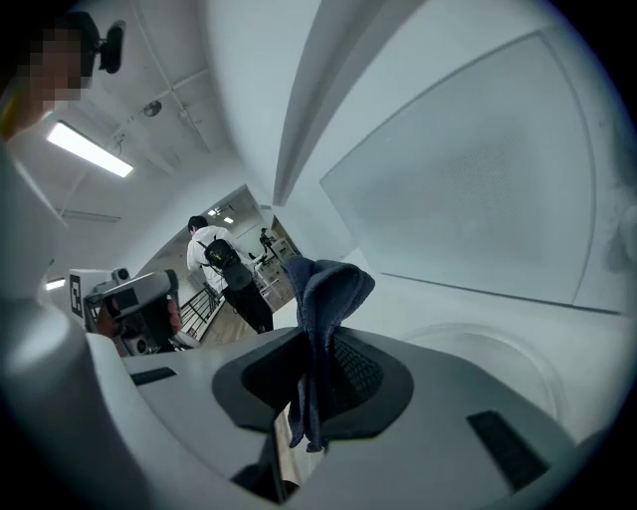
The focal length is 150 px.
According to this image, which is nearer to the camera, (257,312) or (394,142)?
(394,142)

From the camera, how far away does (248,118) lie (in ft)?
3.214

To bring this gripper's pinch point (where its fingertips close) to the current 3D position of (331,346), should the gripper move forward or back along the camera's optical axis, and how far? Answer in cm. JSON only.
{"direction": "back", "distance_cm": 2.1}

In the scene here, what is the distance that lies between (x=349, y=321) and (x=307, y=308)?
229 mm

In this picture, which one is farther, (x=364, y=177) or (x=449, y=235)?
(x=364, y=177)

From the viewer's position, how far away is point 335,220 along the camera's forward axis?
53.35 inches

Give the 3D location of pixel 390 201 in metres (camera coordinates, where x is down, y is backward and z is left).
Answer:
(-0.068, -0.191, -0.100)

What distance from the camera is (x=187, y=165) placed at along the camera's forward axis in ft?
7.060

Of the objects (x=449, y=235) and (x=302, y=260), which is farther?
(x=449, y=235)

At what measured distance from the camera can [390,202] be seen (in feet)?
0.630

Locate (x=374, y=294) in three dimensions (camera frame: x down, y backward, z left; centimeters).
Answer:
(9.5, -31.3, -12.5)

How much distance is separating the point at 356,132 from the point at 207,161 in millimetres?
3118

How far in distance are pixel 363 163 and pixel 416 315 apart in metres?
0.243

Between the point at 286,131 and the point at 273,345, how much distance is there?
1085 mm

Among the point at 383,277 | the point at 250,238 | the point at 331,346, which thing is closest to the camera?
the point at 331,346

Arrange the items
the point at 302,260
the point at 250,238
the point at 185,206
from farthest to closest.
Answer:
the point at 250,238 → the point at 185,206 → the point at 302,260

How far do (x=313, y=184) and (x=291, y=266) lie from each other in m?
1.323

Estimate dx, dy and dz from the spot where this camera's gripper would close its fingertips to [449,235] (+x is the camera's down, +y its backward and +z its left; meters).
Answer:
(-0.072, -0.041, -0.165)

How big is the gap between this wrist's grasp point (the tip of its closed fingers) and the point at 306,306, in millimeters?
19

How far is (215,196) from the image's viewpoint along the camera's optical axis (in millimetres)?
2413

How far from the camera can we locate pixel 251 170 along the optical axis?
7.523 feet

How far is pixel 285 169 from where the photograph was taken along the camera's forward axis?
1.412 meters

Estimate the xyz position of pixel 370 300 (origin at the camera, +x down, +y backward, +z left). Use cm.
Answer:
(10.5, -30.4, -11.3)

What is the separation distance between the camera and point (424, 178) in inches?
5.23

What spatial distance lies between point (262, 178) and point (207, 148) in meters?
1.610

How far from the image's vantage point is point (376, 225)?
0.811 feet

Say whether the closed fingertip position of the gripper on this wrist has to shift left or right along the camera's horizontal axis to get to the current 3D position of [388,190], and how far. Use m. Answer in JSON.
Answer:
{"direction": "right", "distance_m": 0.101}
